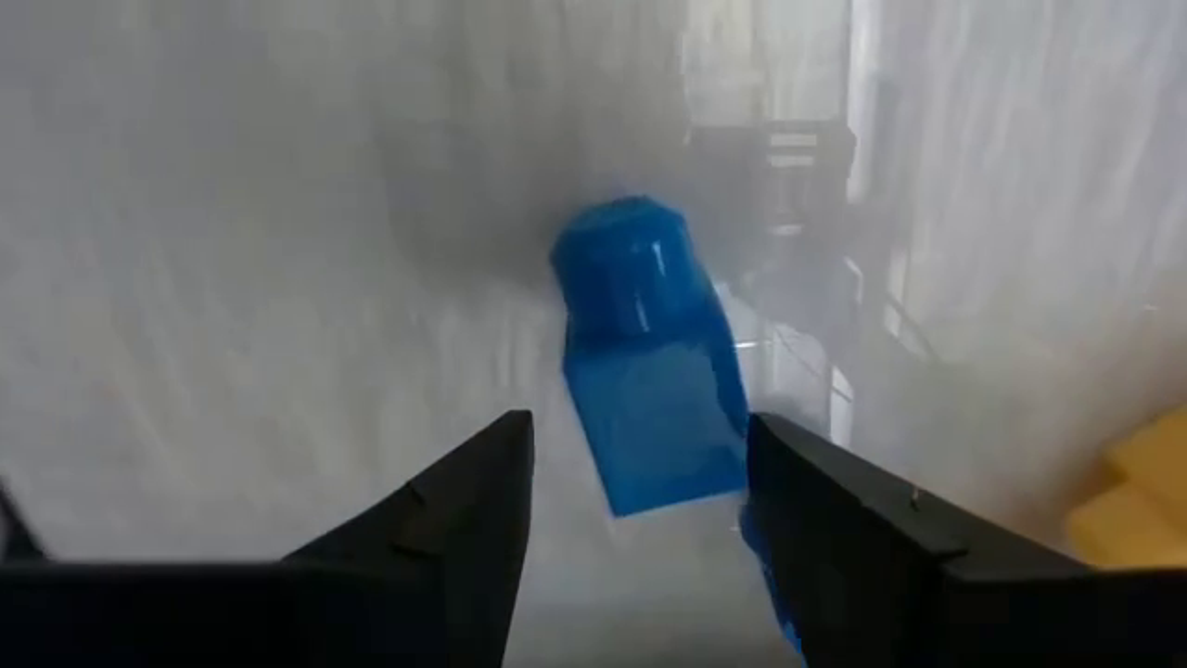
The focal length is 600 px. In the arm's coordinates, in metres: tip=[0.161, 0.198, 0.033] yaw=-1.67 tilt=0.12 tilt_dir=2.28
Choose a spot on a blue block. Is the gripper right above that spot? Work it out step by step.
Blue block: at (638, 379)
Where the gripper would land: (649, 402)
Offset right in the picture: about -0.002 m
Offset up in the picture: about 0.005 m
Picture right, in the arm's axes = (cos(yaw), sin(yaw)) = (cos(-1.67), sin(-1.67)) = (-0.099, -0.995)
Picture up, in the arm's axes = (-sin(yaw), cos(yaw)) = (0.995, -0.099)
Move = offset right * picture right + offset up * picture up = -0.002 * (-0.099, -0.995) + 0.005 * (0.995, -0.099) = (0.005, 0.001) m
New position = tip + move = (0.161, 0.198) + (0.005, 0.001) = (0.166, 0.199) m
Distance to move = sqrt(0.005^2 + 0.001^2) = 0.005 m
Lined up (within 0.02 m)? 0.005 < 0.02, so yes
